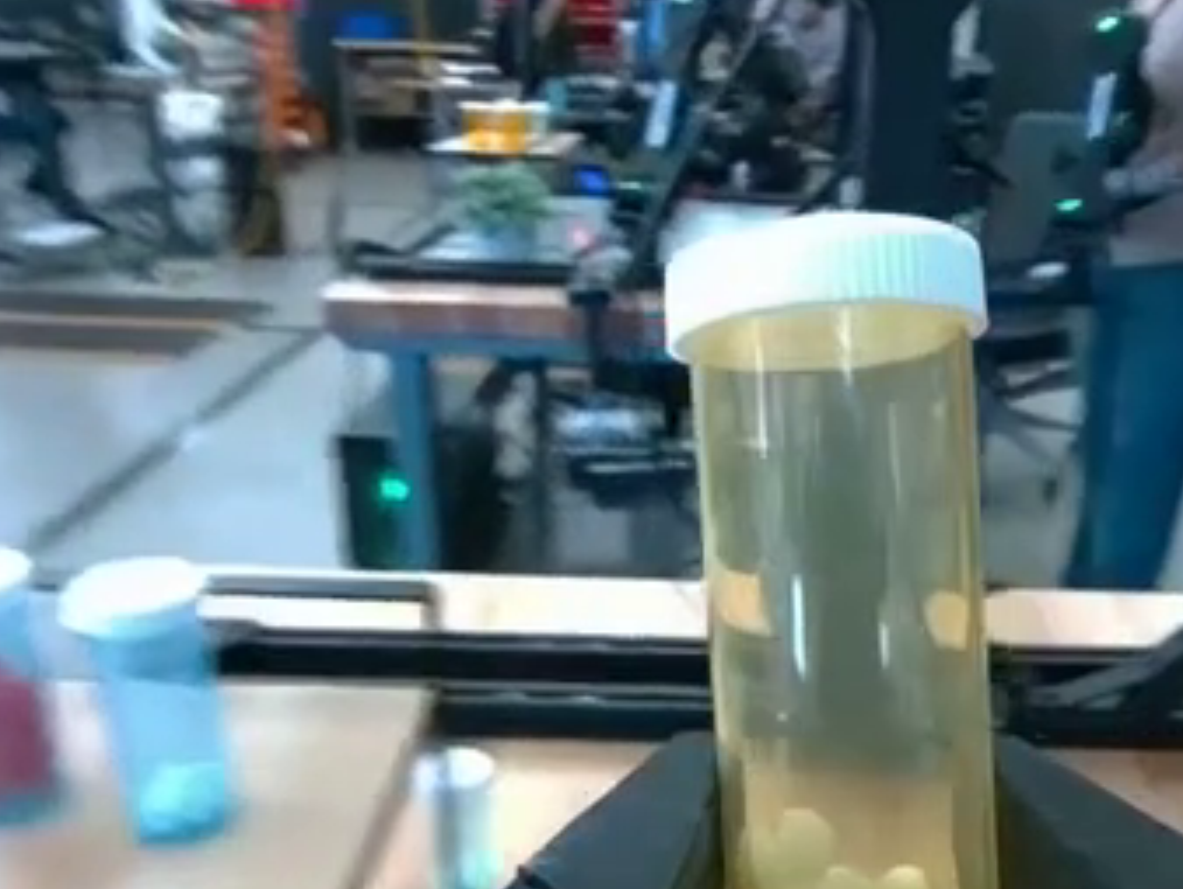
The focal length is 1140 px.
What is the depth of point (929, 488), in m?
0.096
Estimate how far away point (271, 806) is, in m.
0.273
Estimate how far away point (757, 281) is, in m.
0.094
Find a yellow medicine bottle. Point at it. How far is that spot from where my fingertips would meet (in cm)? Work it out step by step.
Where the fingertips would meet: at (868, 792), depth ≈ 11.0 cm
Yellow medicine bottle: at (838, 621), depth ≈ 9.4 cm
Forward = object depth - fingertip depth = 9.4 - 11.0 = -1.6 cm
Right of the fingertips ≈ -0.4 cm
Down from the fingertips ≈ -1.7 cm
Distance = √(forward² + right² + down²) = √((-1.6)² + (-0.4)² + (-1.7)²) = 2.4 cm
